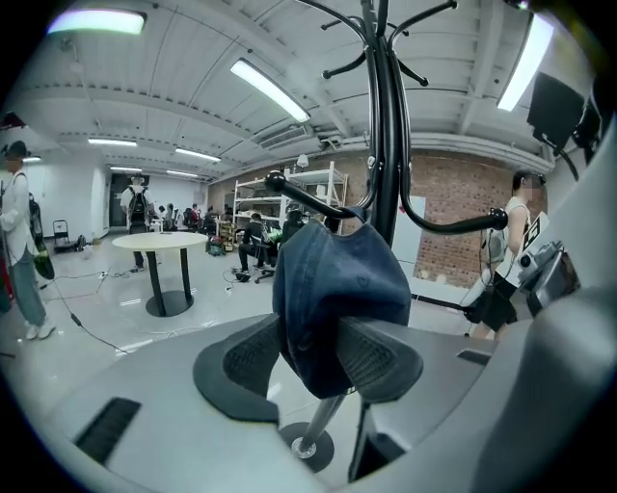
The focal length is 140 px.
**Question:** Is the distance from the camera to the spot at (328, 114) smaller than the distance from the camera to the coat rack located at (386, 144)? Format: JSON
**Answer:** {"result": false}

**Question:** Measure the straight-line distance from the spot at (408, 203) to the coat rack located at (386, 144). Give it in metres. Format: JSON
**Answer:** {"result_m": 0.08}

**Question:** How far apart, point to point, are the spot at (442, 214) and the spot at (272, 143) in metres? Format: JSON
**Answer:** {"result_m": 3.45}

